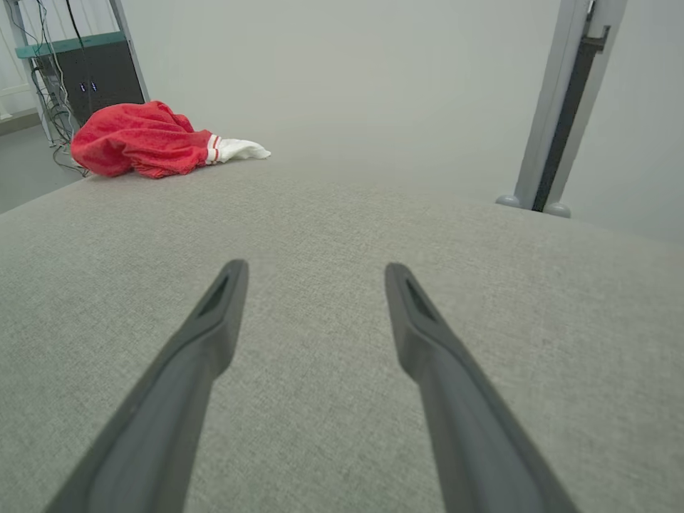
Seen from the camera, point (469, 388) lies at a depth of 6.9 cm.
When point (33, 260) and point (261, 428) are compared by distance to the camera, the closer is point (261, 428).
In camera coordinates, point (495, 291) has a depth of 23.9 cm.
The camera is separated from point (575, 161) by 54.8 cm.
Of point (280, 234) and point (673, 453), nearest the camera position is point (673, 453).
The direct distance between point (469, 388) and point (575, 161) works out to 60.8 cm.
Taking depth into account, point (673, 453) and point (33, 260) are 45.1 cm apart.
